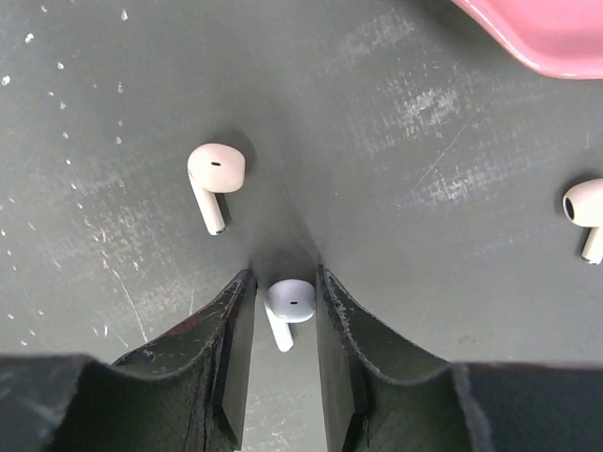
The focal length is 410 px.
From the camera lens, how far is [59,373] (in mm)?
33

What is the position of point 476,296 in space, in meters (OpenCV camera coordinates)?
(0.065, 0.026, 0.154)

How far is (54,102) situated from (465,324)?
0.17m

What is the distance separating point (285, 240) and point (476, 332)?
83 millimetres

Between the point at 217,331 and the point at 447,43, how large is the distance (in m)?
0.10

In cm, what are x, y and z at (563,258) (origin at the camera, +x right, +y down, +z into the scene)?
(9.4, 1.2, 14.8)

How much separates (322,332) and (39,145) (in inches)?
4.36

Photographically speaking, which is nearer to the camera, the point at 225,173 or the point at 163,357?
the point at 163,357

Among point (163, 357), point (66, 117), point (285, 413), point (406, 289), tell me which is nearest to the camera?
point (163, 357)

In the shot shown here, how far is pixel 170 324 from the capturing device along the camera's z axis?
0.523 feet

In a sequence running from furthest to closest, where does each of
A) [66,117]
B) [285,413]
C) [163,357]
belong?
[285,413]
[66,117]
[163,357]

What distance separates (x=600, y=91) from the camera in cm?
12.7

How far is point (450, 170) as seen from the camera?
0.14 m

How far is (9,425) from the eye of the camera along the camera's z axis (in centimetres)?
3.0

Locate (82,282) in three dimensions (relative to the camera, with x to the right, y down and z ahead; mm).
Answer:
(-83, 21, 153)

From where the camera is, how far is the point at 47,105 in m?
0.13

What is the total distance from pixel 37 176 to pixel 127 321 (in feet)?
0.20

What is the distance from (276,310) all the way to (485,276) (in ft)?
0.25

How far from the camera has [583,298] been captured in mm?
154

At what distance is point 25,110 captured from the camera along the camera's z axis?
0.13m

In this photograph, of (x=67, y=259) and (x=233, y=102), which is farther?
(x=67, y=259)

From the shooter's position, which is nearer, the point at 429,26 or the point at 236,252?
the point at 429,26

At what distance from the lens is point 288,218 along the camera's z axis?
0.14m
